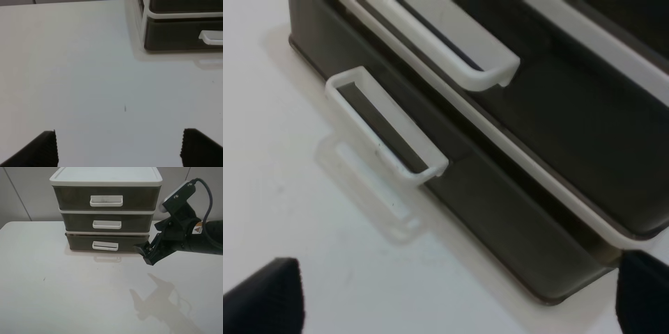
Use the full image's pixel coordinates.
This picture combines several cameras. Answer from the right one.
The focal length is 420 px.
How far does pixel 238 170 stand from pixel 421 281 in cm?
16.4

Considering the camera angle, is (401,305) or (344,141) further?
(344,141)

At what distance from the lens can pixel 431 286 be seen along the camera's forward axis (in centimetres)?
31.5

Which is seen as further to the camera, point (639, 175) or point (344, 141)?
point (344, 141)

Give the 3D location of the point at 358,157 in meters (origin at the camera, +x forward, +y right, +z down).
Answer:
(0.361, -0.075, -0.009)

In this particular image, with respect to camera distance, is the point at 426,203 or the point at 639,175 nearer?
the point at 639,175

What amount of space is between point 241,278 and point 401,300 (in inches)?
4.28

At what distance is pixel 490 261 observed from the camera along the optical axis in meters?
0.339

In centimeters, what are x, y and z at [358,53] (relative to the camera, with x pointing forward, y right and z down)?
(32.4, -6.7, -8.7)

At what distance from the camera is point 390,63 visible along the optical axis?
304 millimetres

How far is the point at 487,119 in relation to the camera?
0.254 meters

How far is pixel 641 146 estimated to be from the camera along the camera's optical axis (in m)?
0.193

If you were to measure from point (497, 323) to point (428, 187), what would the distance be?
0.120 m

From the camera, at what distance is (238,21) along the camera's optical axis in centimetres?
40.9

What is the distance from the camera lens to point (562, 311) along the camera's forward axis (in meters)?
0.332

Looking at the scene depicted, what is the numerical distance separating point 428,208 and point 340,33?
0.154 m

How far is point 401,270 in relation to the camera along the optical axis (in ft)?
1.041
